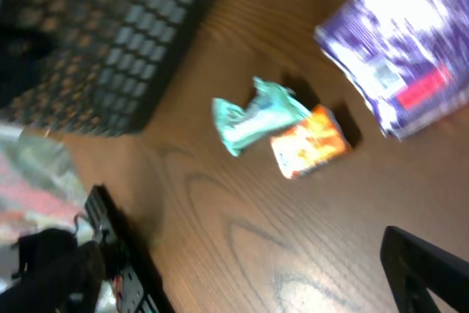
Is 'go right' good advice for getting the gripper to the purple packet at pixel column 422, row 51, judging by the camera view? yes
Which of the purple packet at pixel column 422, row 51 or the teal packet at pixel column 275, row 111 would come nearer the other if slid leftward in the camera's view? the purple packet
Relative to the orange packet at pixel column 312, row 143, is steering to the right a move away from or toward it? toward
